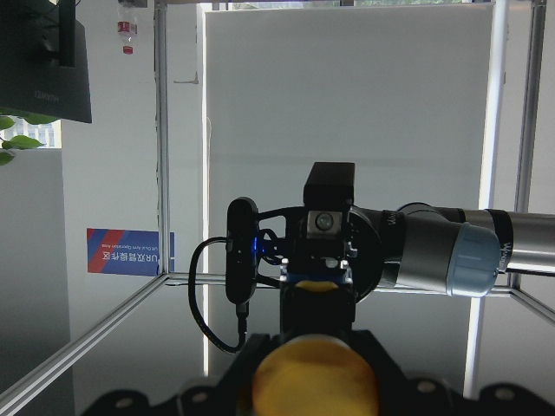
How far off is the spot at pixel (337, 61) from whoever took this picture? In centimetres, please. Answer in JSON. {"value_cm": 238.7}
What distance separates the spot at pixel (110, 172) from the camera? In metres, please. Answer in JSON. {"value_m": 2.510}
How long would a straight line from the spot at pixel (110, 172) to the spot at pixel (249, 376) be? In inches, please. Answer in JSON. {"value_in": 103.0}
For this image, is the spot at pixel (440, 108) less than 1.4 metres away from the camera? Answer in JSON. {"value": false}
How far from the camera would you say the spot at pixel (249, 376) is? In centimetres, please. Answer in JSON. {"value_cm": 12.5}
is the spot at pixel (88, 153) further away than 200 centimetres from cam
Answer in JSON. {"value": true}
